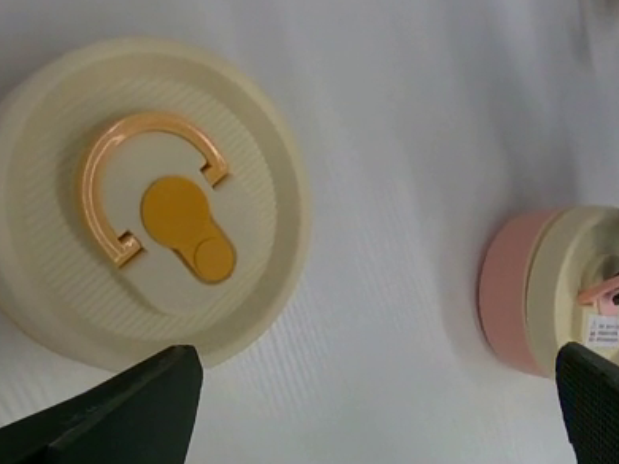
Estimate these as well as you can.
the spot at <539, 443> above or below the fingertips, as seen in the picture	Below.
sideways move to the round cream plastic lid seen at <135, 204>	7.8 cm left.
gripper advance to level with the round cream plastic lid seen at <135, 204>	6.7 cm.
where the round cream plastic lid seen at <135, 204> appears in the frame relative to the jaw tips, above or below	Above.
